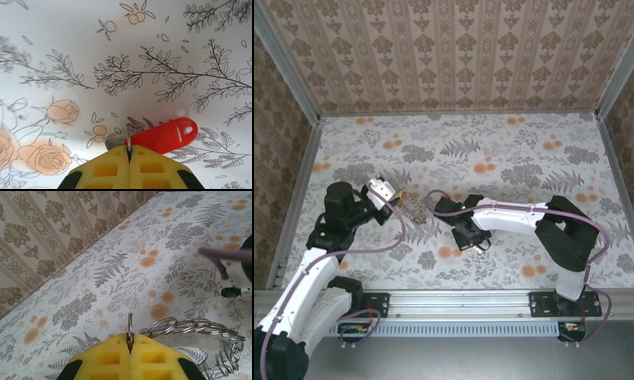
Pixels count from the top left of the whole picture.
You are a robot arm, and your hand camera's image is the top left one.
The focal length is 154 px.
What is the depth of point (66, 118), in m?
0.10
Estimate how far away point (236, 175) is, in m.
0.13
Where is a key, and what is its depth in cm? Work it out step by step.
Position in the image: (163, 135)
Endpoints: (160, 124), (170, 151)
Size in pixels = √((170 − 160)² + (151 − 124)²) = 29 px
Real size ≈ 2.1 cm
Depth = focal length × real size ÷ size in pixels = 154 × 2.1 ÷ 29 = 11.2 cm
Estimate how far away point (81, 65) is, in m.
0.09
